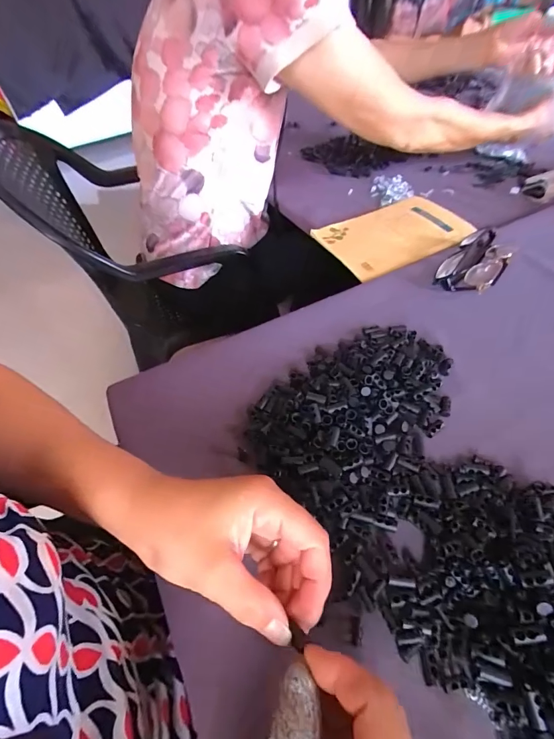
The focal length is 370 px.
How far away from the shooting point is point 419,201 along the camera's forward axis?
0.611 metres

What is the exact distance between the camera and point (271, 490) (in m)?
0.221

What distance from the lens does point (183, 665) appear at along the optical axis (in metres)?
0.240

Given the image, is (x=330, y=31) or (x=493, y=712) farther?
(x=330, y=31)

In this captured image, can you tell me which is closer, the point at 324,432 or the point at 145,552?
the point at 145,552

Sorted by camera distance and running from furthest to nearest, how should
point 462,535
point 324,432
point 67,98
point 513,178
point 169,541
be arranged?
1. point 67,98
2. point 513,178
3. point 324,432
4. point 462,535
5. point 169,541

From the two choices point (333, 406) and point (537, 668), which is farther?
point (333, 406)

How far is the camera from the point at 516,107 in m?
0.666

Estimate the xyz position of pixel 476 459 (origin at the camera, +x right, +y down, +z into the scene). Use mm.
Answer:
(168, 76, 313)

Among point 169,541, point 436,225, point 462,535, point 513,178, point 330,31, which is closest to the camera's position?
point 169,541

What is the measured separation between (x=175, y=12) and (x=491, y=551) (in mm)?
694

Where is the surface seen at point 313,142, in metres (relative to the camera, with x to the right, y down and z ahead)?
(0.091, -0.562, 0.919)

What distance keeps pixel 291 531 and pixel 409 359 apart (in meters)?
0.224

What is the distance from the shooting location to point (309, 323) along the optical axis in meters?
0.435

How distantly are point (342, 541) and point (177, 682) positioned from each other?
6.22 inches

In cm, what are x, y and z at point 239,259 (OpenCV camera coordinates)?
(-7.2, -21.3, 71.5)

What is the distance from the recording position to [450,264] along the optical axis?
0.472 m

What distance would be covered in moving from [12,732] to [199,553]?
0.304 ft

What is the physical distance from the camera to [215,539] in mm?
205

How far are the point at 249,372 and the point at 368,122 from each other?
0.430 m

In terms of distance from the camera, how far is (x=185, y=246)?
67.9cm

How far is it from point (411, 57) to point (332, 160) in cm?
20.6

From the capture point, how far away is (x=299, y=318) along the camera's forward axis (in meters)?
0.437
